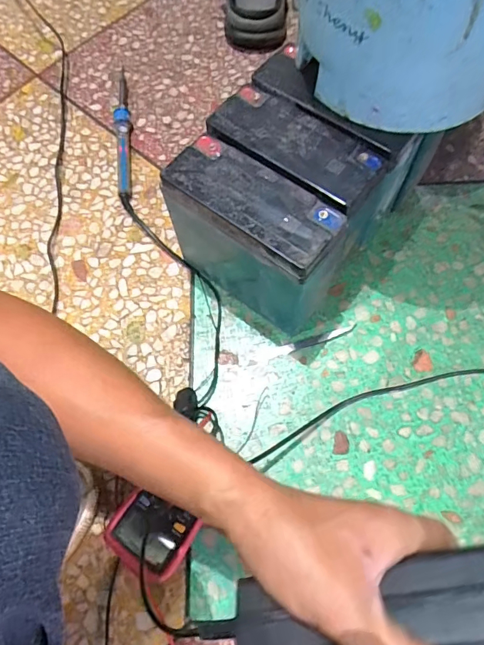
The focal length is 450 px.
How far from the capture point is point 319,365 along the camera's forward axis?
53.4 cm

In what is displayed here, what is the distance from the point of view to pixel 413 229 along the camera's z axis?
60.1 centimetres

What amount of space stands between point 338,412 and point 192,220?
26.6 centimetres

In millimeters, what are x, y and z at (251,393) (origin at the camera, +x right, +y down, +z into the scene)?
(11, 82, 523)

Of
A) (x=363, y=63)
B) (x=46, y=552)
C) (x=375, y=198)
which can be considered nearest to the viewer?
(x=46, y=552)

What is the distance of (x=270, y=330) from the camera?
55.0cm

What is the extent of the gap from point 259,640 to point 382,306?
1.334 ft

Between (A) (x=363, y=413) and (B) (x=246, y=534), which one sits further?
(A) (x=363, y=413)

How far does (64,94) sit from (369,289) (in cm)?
55.6

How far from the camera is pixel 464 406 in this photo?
51.0 cm

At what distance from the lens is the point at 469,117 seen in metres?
0.442

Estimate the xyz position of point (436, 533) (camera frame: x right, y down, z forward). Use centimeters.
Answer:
(11.4, 12.3, 26.4)

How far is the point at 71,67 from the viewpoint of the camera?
2.437ft

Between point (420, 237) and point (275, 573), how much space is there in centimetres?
49.3

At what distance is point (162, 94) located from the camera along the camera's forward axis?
710mm

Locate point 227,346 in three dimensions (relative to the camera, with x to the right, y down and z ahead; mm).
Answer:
(-17, 29, 545)

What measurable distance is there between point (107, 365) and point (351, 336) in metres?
0.340

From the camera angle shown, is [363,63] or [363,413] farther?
[363,413]

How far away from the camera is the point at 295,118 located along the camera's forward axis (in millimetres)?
456

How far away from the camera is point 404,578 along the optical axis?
233 mm

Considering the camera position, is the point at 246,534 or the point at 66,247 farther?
the point at 66,247

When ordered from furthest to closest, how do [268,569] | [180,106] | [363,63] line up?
[180,106]
[363,63]
[268,569]

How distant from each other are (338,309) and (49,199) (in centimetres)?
43.1
